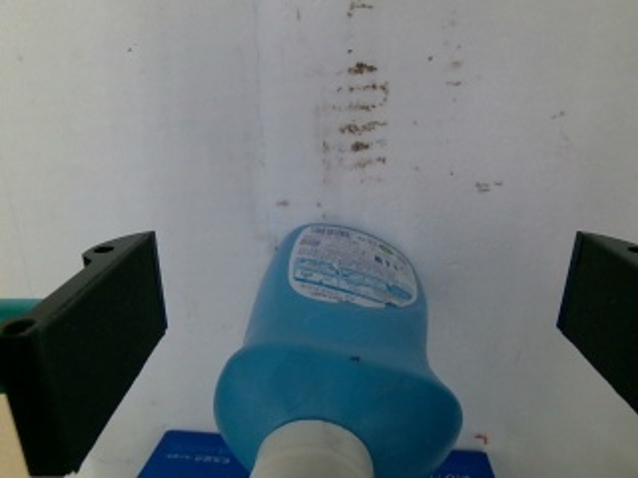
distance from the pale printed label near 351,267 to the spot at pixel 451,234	96 mm
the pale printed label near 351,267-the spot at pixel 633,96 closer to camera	The pale printed label near 351,267
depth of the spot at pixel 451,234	276 mm
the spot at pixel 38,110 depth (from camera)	276 mm
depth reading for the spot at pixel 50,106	275 mm
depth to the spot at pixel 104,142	279 mm
